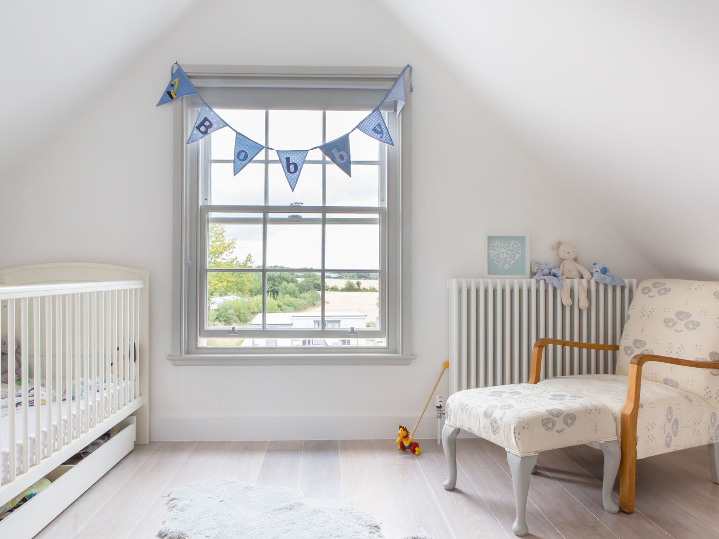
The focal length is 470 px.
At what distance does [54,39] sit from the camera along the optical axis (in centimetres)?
191

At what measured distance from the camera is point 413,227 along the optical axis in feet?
8.46

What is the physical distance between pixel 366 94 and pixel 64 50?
56.2 inches

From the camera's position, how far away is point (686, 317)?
2.13m

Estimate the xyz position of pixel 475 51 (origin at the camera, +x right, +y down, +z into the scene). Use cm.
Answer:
(55, -104, 225)

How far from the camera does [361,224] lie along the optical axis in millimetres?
2643

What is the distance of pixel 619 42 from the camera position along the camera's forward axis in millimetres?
1586

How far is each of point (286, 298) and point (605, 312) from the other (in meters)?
1.74

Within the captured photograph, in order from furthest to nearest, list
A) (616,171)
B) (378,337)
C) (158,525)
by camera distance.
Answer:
(378,337), (616,171), (158,525)

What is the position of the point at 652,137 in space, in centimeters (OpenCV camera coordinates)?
(115, -51, 186)

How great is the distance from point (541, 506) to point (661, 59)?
162 centimetres

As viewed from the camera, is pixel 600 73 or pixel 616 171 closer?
pixel 600 73

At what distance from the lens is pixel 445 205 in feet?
8.50

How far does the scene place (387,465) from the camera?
2.16m

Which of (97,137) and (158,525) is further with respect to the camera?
(97,137)

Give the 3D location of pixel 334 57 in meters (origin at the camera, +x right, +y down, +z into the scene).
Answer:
(-0.13, -1.14, 2.53)

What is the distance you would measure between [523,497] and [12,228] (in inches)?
106

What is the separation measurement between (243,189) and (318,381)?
3.73ft

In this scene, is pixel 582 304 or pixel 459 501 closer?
pixel 459 501

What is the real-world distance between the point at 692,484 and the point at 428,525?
119 centimetres

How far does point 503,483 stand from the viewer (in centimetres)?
198

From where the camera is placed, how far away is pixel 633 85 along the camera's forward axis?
67.1 inches

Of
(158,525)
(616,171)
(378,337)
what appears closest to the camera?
(158,525)
